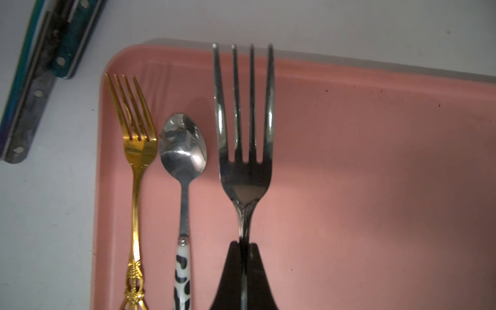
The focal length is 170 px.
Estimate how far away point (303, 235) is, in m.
0.157
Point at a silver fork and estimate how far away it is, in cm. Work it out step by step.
Location: (252, 187)
Endpoints: (220, 176), (271, 175)
Size in the image = √((271 − 220)² + (176 − 175)²) = 51 px
Physical size ≈ 2.8 cm
Distance from the camera = focal length × physical size / size in the image = 170 × 2.8 / 51 = 9.3 cm
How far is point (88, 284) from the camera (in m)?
0.152
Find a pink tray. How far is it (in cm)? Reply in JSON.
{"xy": [374, 217], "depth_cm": 15.9}
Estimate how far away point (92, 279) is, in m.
0.148
